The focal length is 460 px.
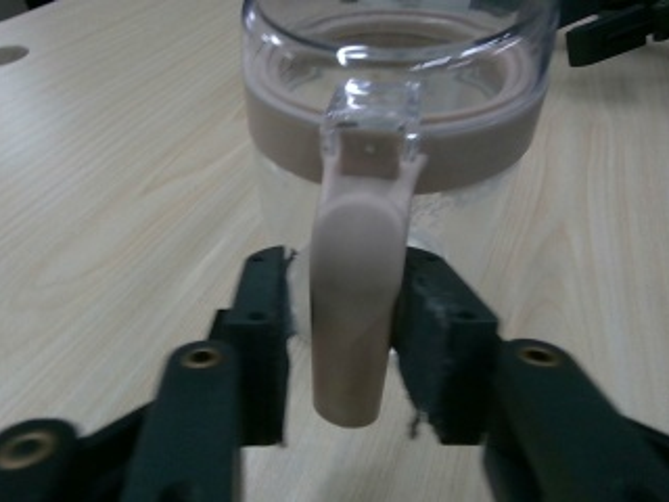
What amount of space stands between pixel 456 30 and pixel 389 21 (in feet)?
0.063

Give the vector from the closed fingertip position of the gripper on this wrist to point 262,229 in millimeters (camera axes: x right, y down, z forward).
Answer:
(-36, -18, 98)

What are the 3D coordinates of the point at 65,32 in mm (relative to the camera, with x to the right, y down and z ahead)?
(-255, -207, 411)

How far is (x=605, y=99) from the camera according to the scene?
11.92 inches

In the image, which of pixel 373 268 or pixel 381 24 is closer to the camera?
pixel 373 268

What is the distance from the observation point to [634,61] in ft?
1.128

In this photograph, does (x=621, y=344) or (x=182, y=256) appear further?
(x=182, y=256)

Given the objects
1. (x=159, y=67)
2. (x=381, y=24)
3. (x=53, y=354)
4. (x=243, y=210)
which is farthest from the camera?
(x=159, y=67)

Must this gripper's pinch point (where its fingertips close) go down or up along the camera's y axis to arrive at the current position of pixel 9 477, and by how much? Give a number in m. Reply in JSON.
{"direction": "down", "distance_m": 0.019}

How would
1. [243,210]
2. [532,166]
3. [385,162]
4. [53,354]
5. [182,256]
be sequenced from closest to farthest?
[385,162]
[53,354]
[182,256]
[243,210]
[532,166]

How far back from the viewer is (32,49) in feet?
1.257

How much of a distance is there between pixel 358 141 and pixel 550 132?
24.5 cm

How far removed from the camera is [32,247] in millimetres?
202

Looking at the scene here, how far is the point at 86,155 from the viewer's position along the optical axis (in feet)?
0.846

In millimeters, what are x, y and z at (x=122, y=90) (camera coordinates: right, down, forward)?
(-155, -117, 320)

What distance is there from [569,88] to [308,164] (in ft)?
0.934

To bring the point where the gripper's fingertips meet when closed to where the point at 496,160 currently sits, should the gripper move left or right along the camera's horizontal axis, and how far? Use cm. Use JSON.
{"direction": "right", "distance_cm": 3.5}

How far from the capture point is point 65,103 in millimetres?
306

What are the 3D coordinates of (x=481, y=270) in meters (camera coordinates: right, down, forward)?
(0.061, 0.008, 0.193)

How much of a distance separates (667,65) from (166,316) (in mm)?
378

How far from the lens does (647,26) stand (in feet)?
0.953

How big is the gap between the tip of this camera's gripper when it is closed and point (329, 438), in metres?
0.059

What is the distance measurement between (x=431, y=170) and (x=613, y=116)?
0.247m

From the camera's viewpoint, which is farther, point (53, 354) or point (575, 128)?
point (575, 128)

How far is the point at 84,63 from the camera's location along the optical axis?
0.356m

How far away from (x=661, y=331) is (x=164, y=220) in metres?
0.211

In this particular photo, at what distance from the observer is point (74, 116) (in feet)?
0.961
